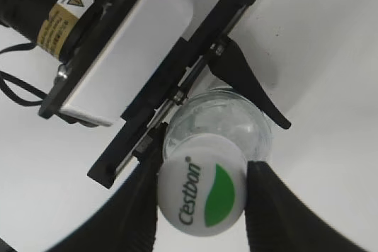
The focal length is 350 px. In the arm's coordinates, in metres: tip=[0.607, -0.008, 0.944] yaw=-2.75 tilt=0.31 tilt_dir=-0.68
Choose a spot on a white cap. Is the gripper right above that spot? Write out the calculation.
White cap: at (202, 195)
Where the gripper would land: (203, 187)
Offset right in the image ≈ 0.003 m
Offset up in the image ≈ 0.004 m
Image right, in the arm's axes = (cos(yaw), sin(yaw)) = (cos(-2.75), sin(-2.75)) = (-0.924, -0.382)
Image up, in the arm's axes = (-sin(yaw), cos(yaw)) = (0.382, -0.924)
Move = offset right × image right + offset up × image up = 0.003 × (-0.924, -0.382) + 0.004 × (0.382, -0.924) = (-0.001, -0.005) m
New position = tip + move = (0.607, -0.008) + (-0.001, -0.005) = (0.606, -0.013) m
Distance to move = √((-0.001)² + (-0.005)²) = 0.005 m
Lined up (within 0.02 m)? 0.005 < 0.02, so yes
